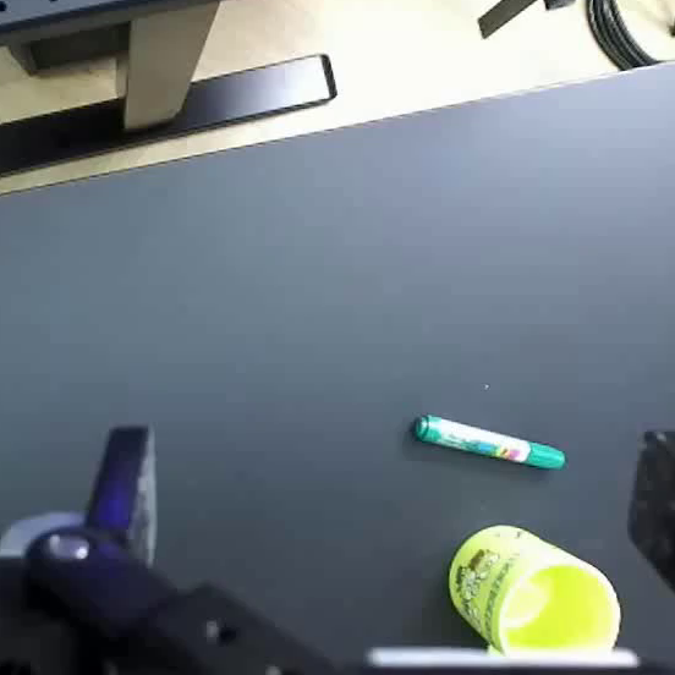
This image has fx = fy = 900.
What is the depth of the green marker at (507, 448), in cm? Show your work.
True size: about 12.3 cm
Opposite edges: (413, 425), (564, 462)
Size in the image = sqrt((564 - 413)^2 + (462 - 425)^2) = 155 px
Depth = focal length * true size / size in the image = 900 * 12.3 / 155 = 71.4 cm
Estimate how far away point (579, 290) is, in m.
0.693
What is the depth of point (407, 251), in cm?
67.2
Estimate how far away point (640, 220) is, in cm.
69.6
